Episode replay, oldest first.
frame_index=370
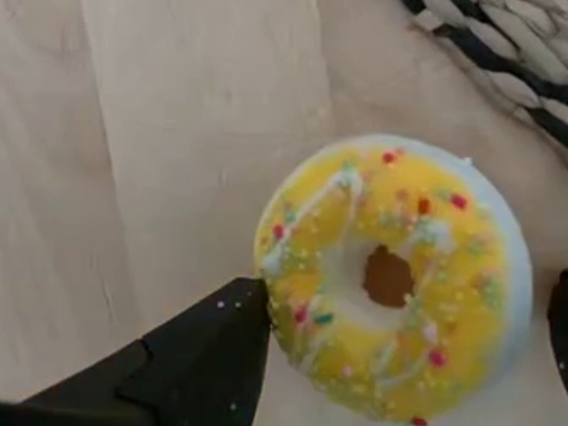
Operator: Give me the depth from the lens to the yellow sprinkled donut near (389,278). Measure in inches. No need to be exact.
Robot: 4 inches
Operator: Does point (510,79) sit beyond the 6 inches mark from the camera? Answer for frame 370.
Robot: no
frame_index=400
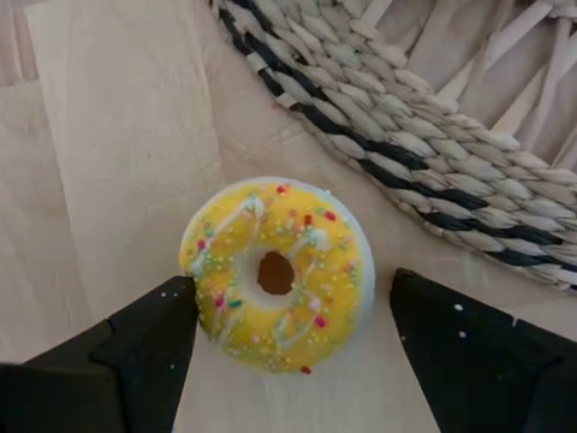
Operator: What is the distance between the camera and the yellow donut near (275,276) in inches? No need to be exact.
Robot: 4 inches
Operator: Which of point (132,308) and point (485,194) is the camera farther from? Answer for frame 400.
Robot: point (485,194)
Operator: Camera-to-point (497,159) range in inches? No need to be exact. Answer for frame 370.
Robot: 4 inches
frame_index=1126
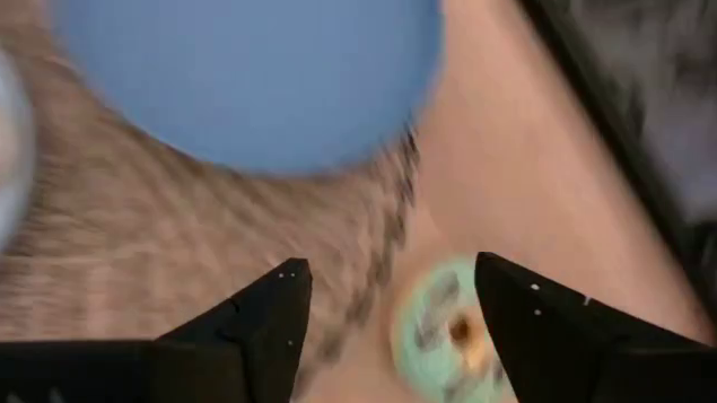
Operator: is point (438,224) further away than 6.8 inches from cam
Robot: yes
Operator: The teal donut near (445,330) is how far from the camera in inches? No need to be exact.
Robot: 8 inches
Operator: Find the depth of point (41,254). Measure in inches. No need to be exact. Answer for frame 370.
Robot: 5 inches
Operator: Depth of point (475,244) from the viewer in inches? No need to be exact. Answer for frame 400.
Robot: 4 inches
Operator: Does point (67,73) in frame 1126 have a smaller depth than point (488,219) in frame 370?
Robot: no
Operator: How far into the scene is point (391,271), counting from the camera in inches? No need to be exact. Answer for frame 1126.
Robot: 8 inches
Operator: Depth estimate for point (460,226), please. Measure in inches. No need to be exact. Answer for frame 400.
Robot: 4 inches
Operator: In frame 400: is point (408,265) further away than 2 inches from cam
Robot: yes
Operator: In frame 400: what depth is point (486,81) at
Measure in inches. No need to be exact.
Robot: 4 inches
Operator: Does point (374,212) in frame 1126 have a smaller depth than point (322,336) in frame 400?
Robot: no
